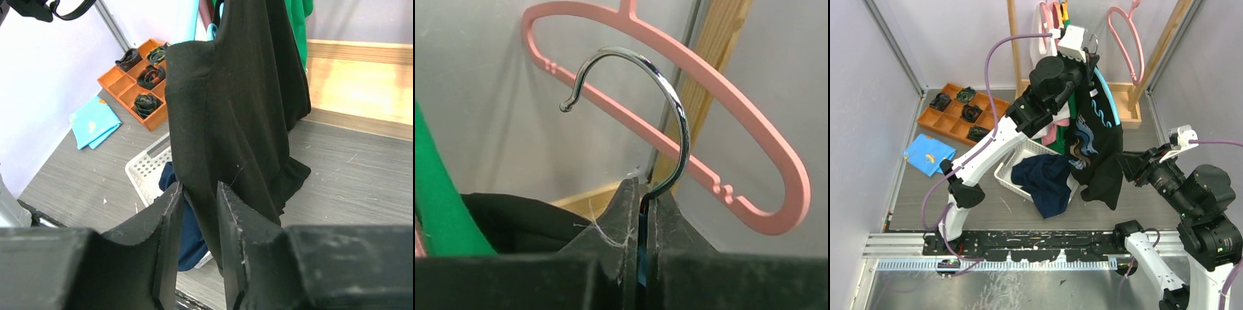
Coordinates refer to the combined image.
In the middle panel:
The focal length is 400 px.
2000 millimetres: is point column 709, row 196 farther than that from the camera? Yes or no?
no
700 millimetres: is point column 457, row 138 farther than that from the camera? Yes or no?
no
900 millimetres: is point column 459, row 19 farther than that from the camera? Yes or no?
no
500 millimetres: is point column 583, row 104 farther than that from the camera? Yes or no?
yes
900 millimetres: is point column 620, row 108 farther than that from the camera? Yes or no?
no
800 millimetres: is point column 658, row 0 farther than that from the camera? Yes or no?
no
From the camera, how far is point column 567, row 140?
about 702 millimetres
